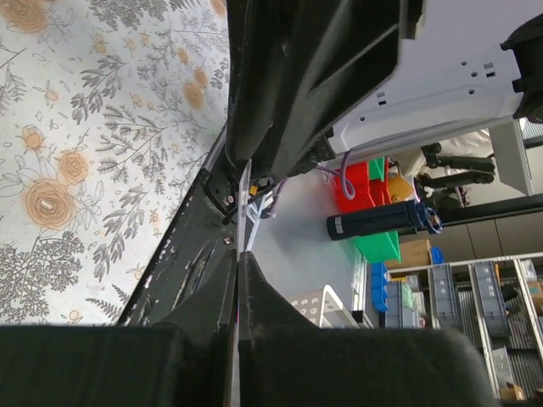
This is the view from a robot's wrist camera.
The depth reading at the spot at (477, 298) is 364.5 centimeters.
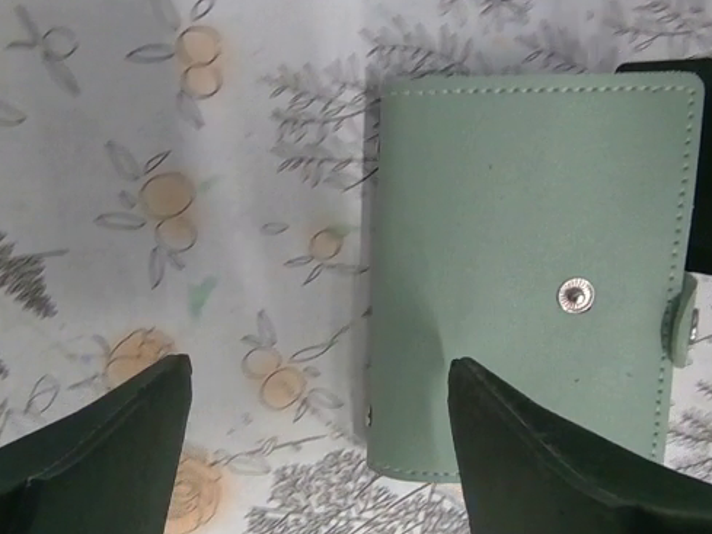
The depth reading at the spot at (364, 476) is 18.6 centimeters.
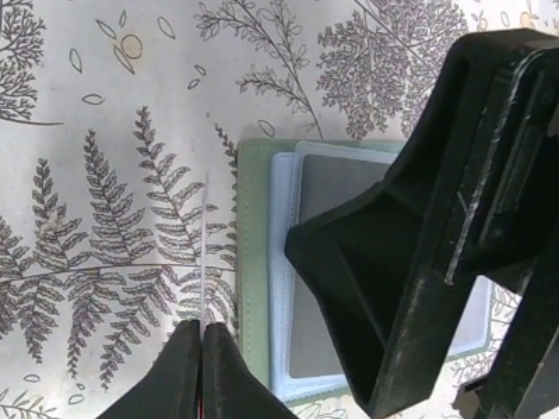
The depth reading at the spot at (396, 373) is 15.2 centimeters.
